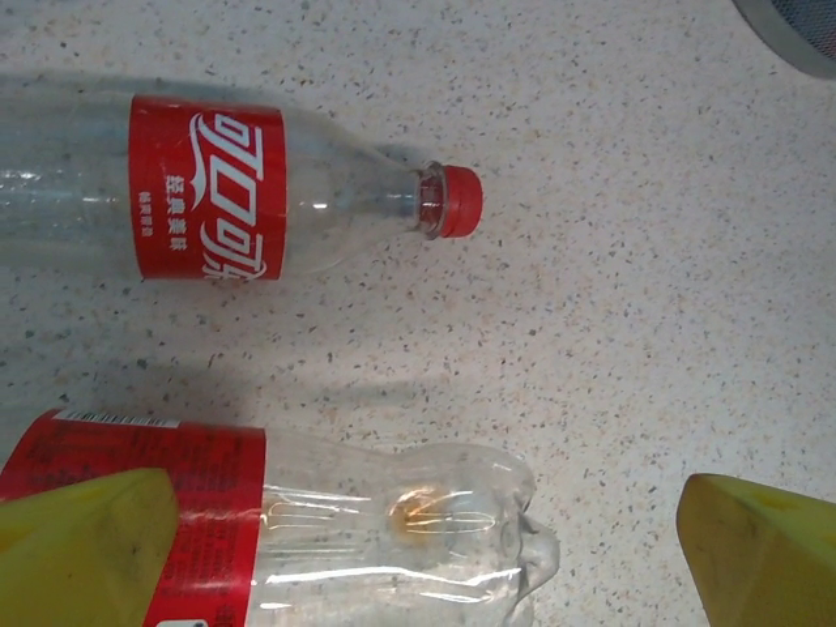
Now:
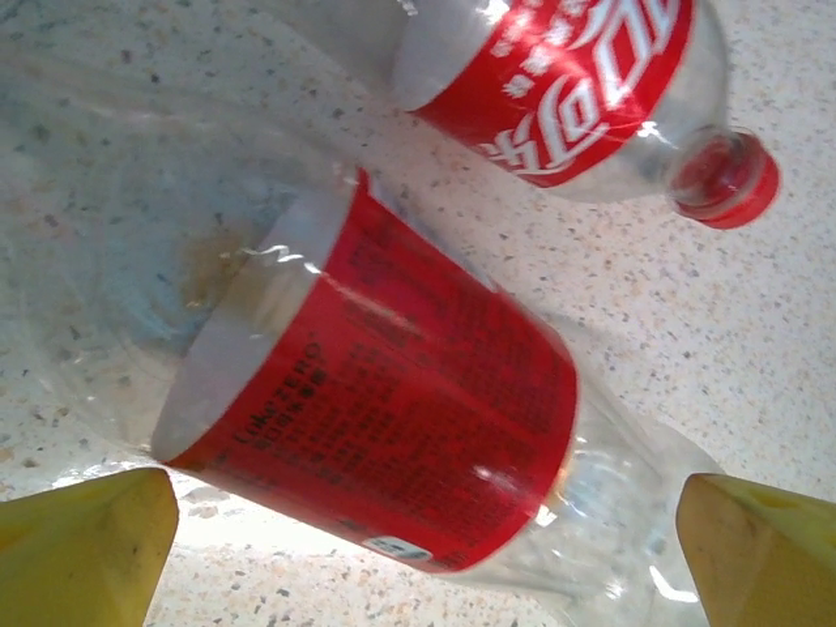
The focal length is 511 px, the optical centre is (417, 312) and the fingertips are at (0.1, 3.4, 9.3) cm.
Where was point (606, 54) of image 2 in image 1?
[222, 198]
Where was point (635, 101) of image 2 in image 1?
[267, 211]
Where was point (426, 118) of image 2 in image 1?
[158, 277]
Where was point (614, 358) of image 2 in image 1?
[454, 364]
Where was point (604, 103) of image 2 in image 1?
[246, 224]
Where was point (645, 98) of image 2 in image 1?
[273, 206]
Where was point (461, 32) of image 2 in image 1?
[119, 232]
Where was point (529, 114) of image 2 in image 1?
[204, 252]
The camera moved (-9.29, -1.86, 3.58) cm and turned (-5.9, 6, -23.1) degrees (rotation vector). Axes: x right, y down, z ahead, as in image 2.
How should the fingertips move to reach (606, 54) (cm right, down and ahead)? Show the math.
Match in image 1: (222, 198)
Lens distortion: small
Corrected for the turn = (222, 198) rotated by (5.9, -6, 23.1) degrees = (228, 51)
Shift in x = 228 - 606 = -378 px
Pixels from centre = 228 - 417 = -189 px
Depth = (focal length × move right - pixels from centre × move ahead) / shift = (511 × (-9.29) - (-189) × 3.58) / (-378) = (-4747.19 - (-676.62)) / (-378) = -4070.57 / (-378) = 10.8 cm
Right of the camera = (x - centre x) × depth / focal length = (606 - 417) × 10.8 / 511 = 4.0 cm
Down from the camera = (y - centre y) × depth / focal length = (54 - 312) × 10.8 / 511 = -5.5 cm
Offset = (right, down, depth) - fingertips = (4.0, -5.5, 10.8) - (0.1, 3.4, 9.3) = (3.9, -8.9, 1.5) cm
Is that point where the fingertips would close? no
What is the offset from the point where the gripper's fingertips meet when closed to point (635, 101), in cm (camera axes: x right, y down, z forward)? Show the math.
Match in image 1: (267, 211)
Lens distortion: small
Corrected for the turn = (267, 211) rotated by (5.9, -6, 23.1) degrees = (269, 86)
Shift in x = 269 - 635 = -366 px
Pixels from centre = 269 - 417 = -148 px
Depth = (focal length × move right - pixels from centre × move ahead) / shift = (511 × (-9.29) - (-148) × 3.58) / (-366) = (-4747.19 - (-529.84)) / (-366) = -4217.35 / (-366) = 11.5 cm
Right of the camera = (x - centre x) × depth / focal length = (635 - 417) × 11.5 / 511 = 4.9 cm
Down from the camera = (y - centre y) × depth / focal length = (101 - 312) × 11.5 / 511 = -4.7 cm
Offset = (right, down, depth) - fingertips = (4.9, -4.7, 11.5) - (0.1, 3.4, 9.3) = (4.8, -8.1, 2.2) cm
Is that point where the fingertips would close? no
